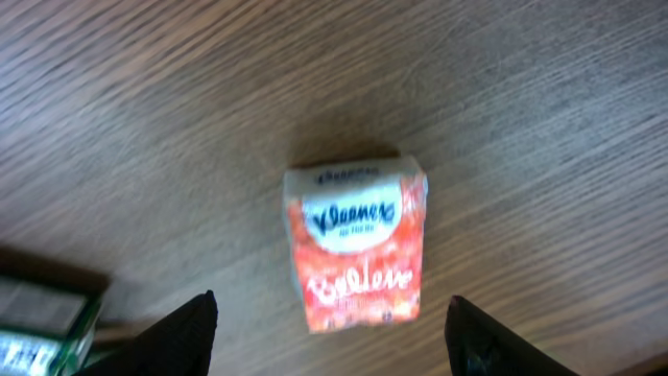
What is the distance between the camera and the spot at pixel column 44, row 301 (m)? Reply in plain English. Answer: The range from the camera to the spot at pixel column 44, row 301 is 0.144 meters.
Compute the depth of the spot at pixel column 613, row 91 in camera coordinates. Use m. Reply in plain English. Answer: The distance between the lens and the spot at pixel column 613, row 91 is 0.149 meters.
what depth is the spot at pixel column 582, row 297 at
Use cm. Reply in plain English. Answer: The camera is separated from the spot at pixel column 582, row 297 by 21.0 centimeters.
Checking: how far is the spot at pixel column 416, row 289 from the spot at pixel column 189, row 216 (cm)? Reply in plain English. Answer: The real-world distance between the spot at pixel column 416, row 289 and the spot at pixel column 189, row 216 is approximately 10.5 centimeters.
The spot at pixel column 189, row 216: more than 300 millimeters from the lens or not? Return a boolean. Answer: false
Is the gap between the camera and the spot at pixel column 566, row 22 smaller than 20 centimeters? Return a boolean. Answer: true
